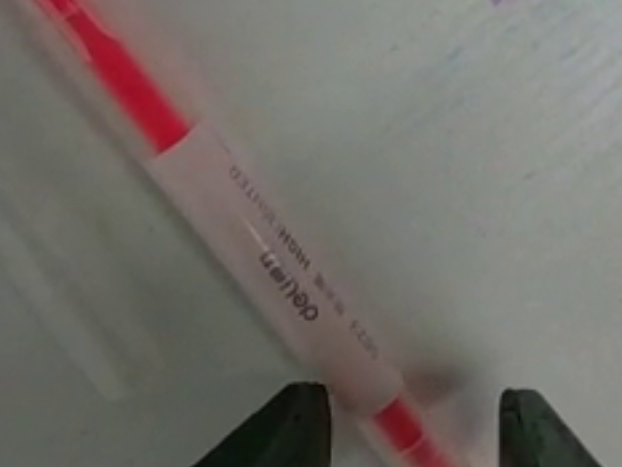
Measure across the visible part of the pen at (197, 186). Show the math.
Real size ~ 1.0 cm
Opposite edges: (175, 204), (238, 154)
Size in the image = sqrt((238 - 175)**2 + (204 - 154)**2) = 80 px
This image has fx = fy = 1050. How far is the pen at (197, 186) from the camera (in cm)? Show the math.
Distance from the camera = focal length * real size / size in the image = 1050 * 1.0 / 80 = 13.1 cm
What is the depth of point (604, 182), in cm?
15.0
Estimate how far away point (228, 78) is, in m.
0.13
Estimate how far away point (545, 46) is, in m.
0.14
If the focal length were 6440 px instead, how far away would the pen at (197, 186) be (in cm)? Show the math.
Distance from the camera = focal length * real size / size in the image = 6440 * 1.0 / 80 = 80.5 cm
